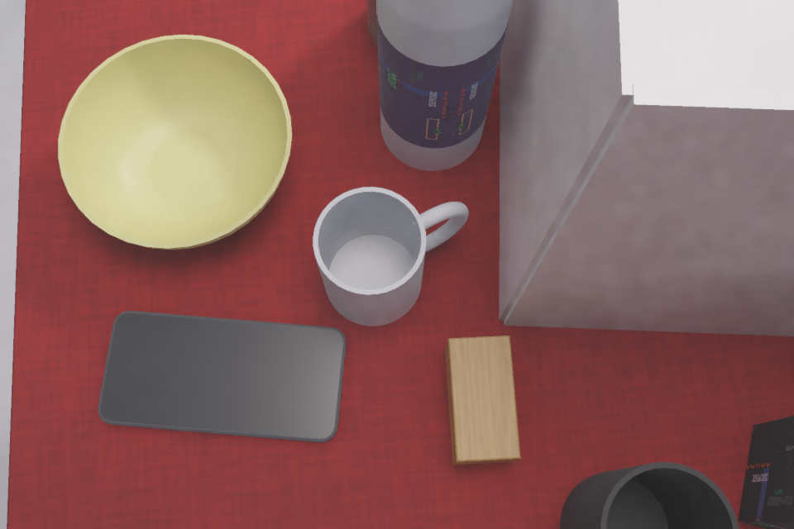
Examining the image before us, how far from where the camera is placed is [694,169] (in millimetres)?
311

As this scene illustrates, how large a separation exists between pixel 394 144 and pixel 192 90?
15.3 cm

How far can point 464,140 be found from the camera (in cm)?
57.7

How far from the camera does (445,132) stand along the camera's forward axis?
21.69 inches

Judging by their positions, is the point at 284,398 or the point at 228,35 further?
the point at 228,35

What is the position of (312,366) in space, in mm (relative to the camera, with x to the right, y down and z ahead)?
(-57, 68, 563)

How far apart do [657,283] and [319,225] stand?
0.199 metres

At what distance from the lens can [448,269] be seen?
0.591 m

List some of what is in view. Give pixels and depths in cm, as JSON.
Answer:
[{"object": "mug", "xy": [378, 251], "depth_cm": 59.0}, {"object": "block", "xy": [481, 400], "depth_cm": 52.8}]

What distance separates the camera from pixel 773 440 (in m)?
0.522

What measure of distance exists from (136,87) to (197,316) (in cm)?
17.2

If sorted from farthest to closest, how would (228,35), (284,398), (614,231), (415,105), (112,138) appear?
1. (228,35)
2. (112,138)
3. (284,398)
4. (415,105)
5. (614,231)

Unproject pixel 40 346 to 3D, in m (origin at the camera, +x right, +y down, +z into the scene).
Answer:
(-0.244, 0.056, 0.575)

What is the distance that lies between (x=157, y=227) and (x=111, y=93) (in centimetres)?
10.1

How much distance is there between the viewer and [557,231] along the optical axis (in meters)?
0.391

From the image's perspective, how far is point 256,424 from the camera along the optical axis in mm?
552

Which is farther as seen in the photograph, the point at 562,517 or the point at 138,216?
the point at 138,216

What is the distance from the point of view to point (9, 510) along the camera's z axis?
54.4 cm
